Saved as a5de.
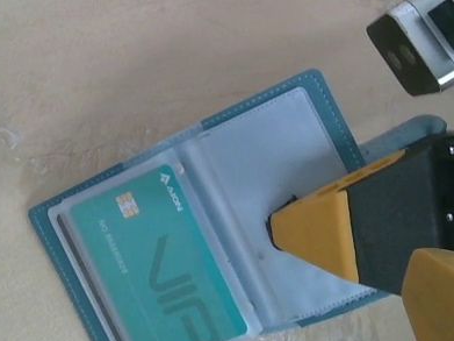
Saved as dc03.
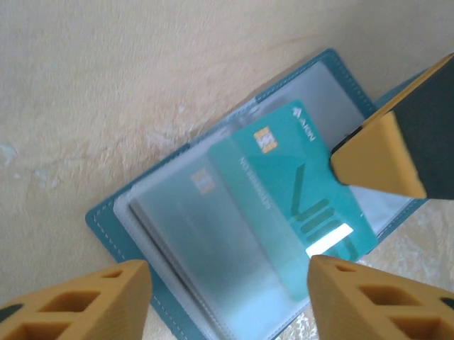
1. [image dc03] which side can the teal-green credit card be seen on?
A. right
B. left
A
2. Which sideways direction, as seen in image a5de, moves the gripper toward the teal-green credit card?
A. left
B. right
A
